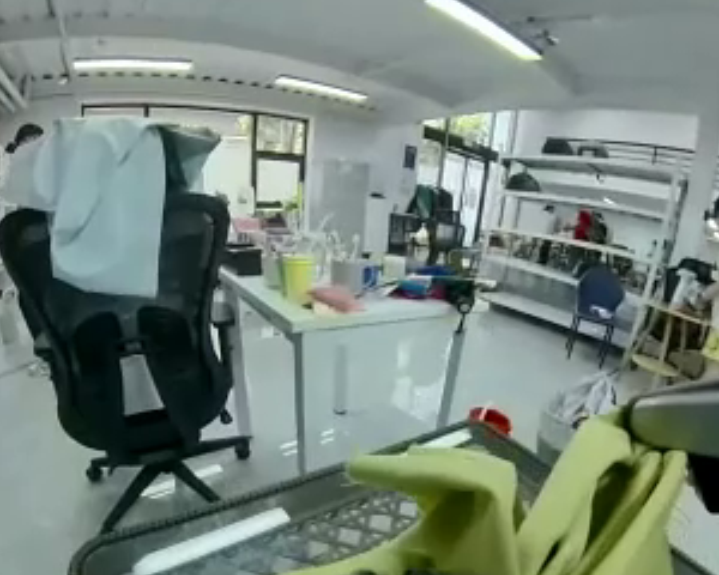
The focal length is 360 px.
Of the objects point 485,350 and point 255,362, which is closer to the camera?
point 255,362

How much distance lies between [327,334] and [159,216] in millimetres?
429

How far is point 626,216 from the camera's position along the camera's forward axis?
3.424 metres

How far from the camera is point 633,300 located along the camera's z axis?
291.0cm

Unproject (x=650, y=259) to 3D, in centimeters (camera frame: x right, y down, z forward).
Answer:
(267.6, -42.6, 288.4)

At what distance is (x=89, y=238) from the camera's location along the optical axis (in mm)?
615

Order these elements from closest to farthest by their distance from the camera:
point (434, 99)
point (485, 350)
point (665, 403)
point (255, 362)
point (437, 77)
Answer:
point (665, 403) < point (255, 362) < point (485, 350) < point (437, 77) < point (434, 99)

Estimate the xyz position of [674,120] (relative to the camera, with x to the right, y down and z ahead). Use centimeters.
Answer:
(354.0, -224.5, 344.3)

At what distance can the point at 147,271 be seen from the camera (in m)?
0.714

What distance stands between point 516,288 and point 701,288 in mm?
2533

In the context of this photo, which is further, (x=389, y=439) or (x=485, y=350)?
(x=485, y=350)

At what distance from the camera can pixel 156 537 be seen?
0.298m

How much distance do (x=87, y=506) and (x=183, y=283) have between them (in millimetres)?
964

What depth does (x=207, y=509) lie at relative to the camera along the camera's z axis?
0.344 m

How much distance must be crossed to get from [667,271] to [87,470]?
4.397 meters

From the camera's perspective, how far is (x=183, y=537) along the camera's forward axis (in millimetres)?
303

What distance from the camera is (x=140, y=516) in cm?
96.6

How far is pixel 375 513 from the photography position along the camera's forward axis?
0.357 meters

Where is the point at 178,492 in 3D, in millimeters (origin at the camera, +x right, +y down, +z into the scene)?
(-679, 696, 1095)

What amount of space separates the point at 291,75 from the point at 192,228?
434.6 cm

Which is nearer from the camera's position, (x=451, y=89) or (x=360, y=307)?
(x=360, y=307)

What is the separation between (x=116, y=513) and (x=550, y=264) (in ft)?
14.729

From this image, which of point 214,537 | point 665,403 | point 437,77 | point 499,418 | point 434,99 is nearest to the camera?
point 665,403
